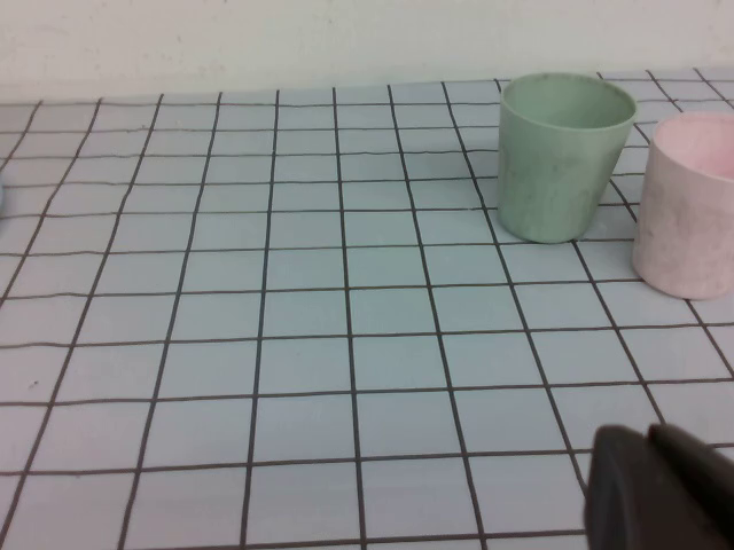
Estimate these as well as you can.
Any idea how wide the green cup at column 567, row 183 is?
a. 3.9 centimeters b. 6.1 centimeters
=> b
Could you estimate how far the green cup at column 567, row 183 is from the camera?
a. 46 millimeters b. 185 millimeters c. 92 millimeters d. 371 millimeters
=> d
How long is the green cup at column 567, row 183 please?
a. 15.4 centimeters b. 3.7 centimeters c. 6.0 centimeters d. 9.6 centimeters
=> d
